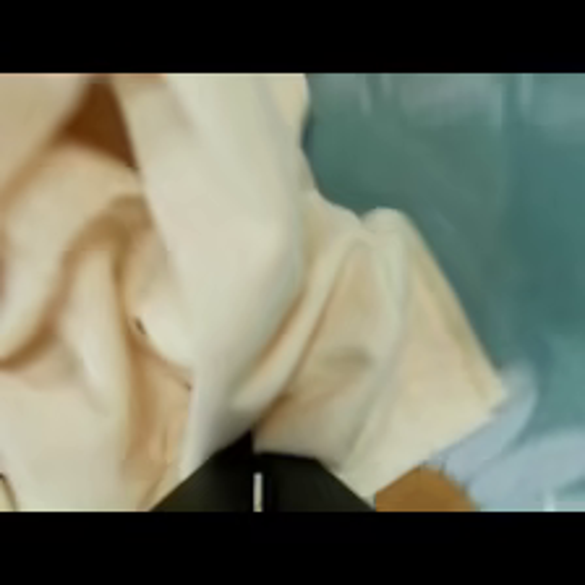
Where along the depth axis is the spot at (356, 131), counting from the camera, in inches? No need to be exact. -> The depth is 7in.
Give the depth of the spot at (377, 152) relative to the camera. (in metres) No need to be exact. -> 0.17m or so.
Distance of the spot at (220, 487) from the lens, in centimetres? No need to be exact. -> About 14cm from the camera.
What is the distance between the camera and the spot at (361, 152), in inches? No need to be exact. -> Approximately 7in.
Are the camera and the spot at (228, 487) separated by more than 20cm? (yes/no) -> no
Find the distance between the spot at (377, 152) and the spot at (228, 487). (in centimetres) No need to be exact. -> Best guess: 10cm.
